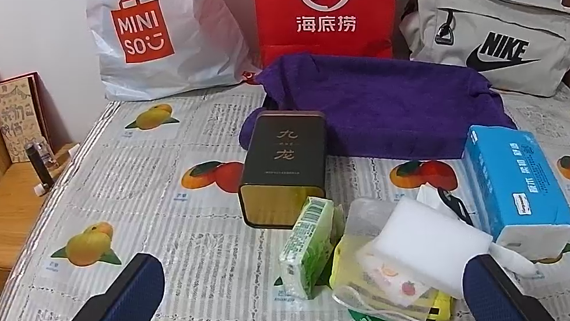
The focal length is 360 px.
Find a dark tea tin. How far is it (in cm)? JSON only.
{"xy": [284, 167], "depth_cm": 33.3}
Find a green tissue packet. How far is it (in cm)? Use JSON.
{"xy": [309, 246], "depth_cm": 27.1}
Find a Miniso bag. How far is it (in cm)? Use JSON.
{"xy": [145, 6], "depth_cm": 42.4}
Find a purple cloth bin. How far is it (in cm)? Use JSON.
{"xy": [379, 105], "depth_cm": 52.6}
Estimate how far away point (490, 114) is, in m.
0.48
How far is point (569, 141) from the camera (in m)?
0.47
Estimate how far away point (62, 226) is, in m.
0.34
